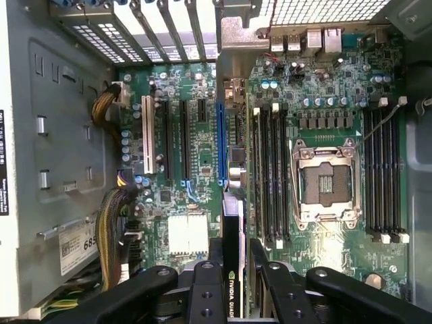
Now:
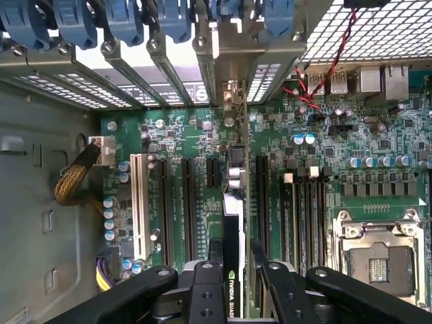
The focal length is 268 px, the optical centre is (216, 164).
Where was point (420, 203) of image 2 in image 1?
[357, 134]
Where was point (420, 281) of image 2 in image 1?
[356, 191]
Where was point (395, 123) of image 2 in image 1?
[338, 74]
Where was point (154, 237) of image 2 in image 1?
[159, 159]
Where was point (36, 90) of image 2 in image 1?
[82, 39]
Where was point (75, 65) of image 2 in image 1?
[113, 16]
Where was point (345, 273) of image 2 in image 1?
[301, 186]
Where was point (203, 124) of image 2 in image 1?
[195, 76]
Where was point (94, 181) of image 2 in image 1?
[113, 119]
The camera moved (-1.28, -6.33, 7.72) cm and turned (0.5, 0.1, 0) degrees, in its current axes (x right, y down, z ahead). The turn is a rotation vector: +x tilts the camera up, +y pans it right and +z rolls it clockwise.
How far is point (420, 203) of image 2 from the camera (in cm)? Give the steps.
Match in image 1: (357, 134)
Lens distortion: small
With the camera's turn undone = (357, 134) rotated by (-0.5, -0.1, 0) degrees = (356, 136)
Disparity in y = 136 - 203 = -67 px
Pixels from centre = 136 - 164 = -28 px
Depth = (focal length · move down - pixels from centre · move ahead) / disparity = (268 · (-6.33) - (-28) · 7.72) / (-67) = (-1696.44 - (-216.16)) / (-67) = -1480.28 / (-67) = 22.1 cm
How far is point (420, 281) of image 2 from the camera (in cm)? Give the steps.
Match in image 1: (356, 191)
Lens distortion: small
With the camera's turn undone = (356, 191) rotated by (-0.5, -0.1, 0) degrees = (356, 193)
Disparity in y = 193 - 281 = -88 px
Pixels from centre = 193 - 164 = 29 px
Depth = (focal length · move down - pixels from centre · move ahead) / disparity = (268 · (-6.33) - 29 · 7.72) / (-88) = (-1696.44 - 223.88) / (-88) = -1920.32 / (-88) = 21.8 cm
